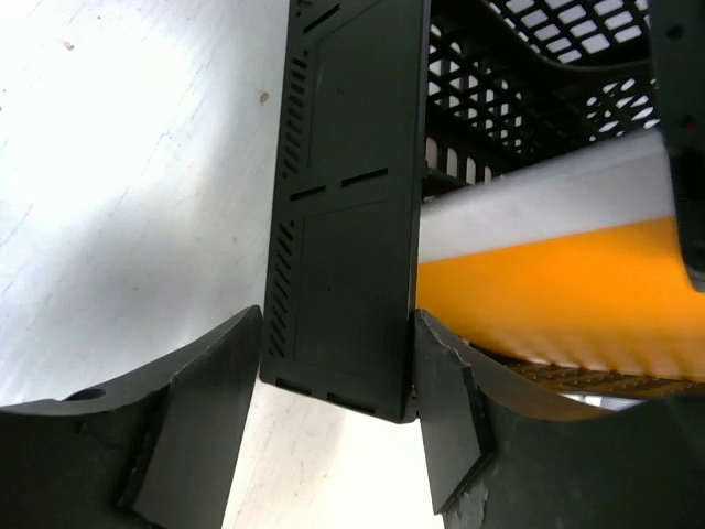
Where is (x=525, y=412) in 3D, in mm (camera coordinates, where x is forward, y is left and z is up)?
(61, -25, -20)

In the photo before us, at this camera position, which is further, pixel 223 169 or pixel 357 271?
pixel 223 169

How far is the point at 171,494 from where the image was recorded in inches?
3.04

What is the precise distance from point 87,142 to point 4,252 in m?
0.047

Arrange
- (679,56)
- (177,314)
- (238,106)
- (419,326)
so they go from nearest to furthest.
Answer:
(679,56) < (419,326) < (177,314) < (238,106)

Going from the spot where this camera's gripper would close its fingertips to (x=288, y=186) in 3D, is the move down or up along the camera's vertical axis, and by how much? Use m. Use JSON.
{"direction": "up", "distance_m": 0.051}

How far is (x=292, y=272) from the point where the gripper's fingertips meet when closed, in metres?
0.030

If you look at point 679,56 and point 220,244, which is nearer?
point 679,56

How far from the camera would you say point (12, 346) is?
138mm

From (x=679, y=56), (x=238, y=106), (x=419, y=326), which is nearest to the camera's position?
(x=679, y=56)

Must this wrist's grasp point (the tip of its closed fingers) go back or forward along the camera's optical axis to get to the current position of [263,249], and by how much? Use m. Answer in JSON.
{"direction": "forward", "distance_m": 0.052}

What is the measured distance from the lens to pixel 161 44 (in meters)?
0.172

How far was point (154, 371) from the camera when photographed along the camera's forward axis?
3.51 inches

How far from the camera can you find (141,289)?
0.541ft

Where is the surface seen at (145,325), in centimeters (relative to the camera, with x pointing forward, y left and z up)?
(16.5, 8.0, -2.1)

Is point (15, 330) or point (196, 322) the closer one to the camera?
point (15, 330)

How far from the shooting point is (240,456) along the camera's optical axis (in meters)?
0.189

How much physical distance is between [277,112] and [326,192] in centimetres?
7.4

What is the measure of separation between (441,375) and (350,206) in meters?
0.071

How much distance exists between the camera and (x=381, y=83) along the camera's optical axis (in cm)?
14.3

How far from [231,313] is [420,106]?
0.380 feet

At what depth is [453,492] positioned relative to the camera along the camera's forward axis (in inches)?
3.48

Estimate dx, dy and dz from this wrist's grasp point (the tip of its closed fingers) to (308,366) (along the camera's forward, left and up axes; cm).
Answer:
(0.8, 1.0, -1.8)

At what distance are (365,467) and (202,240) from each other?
152 millimetres

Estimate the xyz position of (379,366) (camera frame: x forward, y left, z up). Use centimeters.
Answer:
(13.5, -0.8, -3.0)

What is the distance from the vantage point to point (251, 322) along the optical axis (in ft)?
0.452

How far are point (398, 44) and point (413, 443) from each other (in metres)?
0.222
